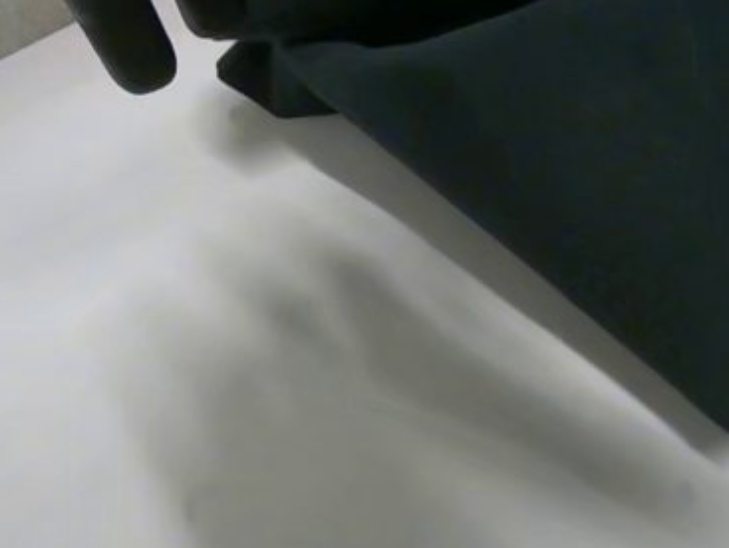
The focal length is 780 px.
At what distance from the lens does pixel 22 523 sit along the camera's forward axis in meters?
0.297

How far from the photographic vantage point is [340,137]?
1.302 feet

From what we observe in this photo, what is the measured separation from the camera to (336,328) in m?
0.316

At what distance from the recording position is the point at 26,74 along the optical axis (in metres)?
0.560

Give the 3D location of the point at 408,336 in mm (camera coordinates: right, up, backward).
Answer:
(17, -24, -300)

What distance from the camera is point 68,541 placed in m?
0.286

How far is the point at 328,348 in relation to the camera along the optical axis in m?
0.310

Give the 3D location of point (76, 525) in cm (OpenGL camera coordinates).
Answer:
(-10.2, -8.9, -29.0)

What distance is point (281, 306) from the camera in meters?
0.333

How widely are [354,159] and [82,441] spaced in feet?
0.566

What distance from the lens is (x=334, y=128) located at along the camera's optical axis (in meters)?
0.406

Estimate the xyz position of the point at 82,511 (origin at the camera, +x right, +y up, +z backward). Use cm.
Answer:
(-10.1, -8.5, -29.4)

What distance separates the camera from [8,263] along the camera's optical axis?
0.405 metres
